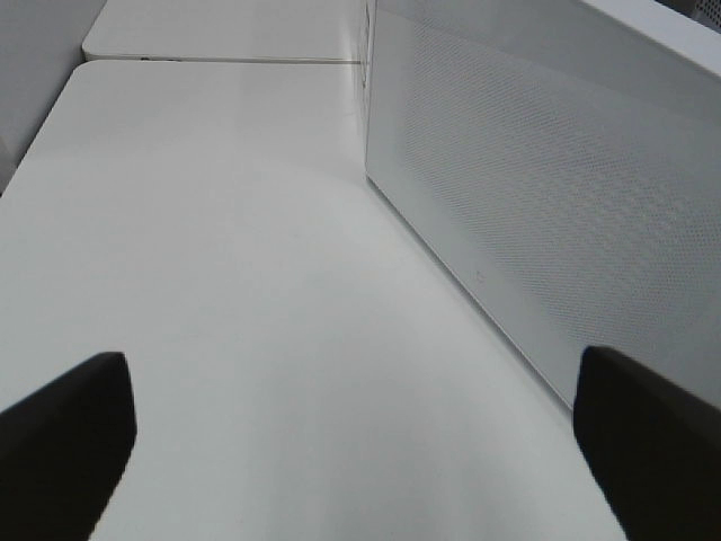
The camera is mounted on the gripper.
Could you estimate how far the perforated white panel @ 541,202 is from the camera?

13.0 inches

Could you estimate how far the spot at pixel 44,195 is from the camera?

20.2 inches

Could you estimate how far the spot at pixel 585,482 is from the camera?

13.7 inches

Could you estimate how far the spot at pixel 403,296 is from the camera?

17.4 inches

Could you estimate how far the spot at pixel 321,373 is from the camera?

15.6 inches

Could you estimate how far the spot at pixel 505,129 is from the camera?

13.3 inches

